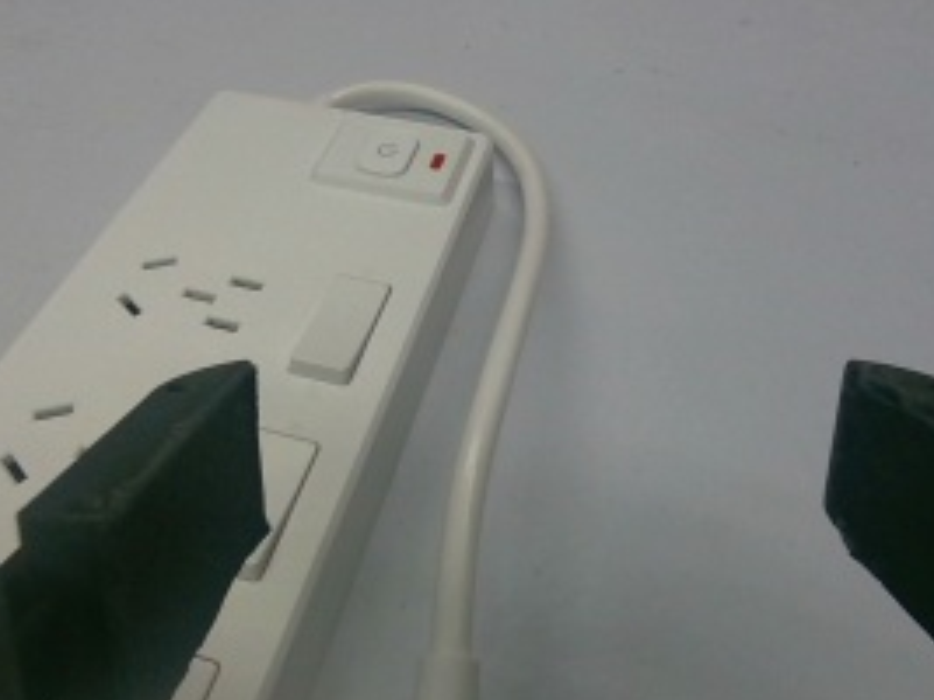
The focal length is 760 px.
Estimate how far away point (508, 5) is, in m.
0.300
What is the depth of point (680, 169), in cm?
24.1
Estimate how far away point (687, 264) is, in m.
0.218
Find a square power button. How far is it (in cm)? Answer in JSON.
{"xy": [390, 155], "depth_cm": 20.4}
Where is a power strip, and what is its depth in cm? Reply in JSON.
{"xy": [281, 257], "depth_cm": 18.5}
